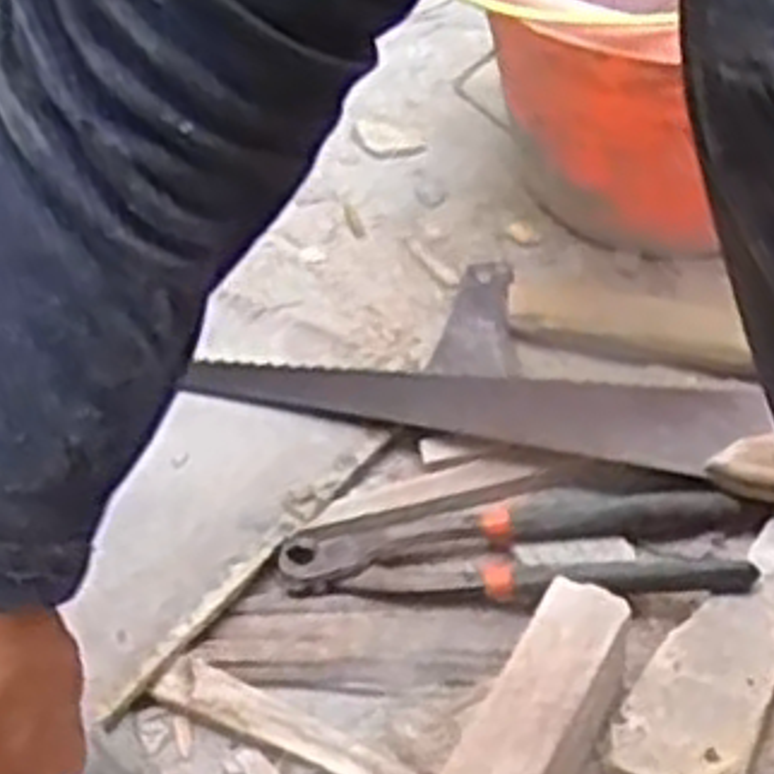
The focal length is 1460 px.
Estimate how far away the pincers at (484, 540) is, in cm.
69.9
